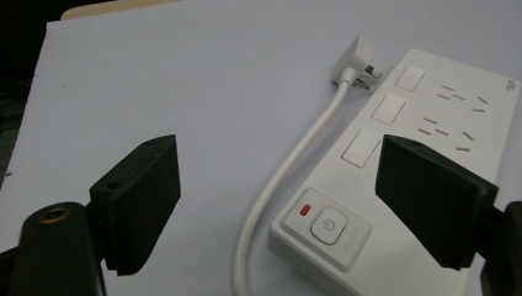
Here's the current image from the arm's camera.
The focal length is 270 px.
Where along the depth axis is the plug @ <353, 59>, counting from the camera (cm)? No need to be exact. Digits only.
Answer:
22
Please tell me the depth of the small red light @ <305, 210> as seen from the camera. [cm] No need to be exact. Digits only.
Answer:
14
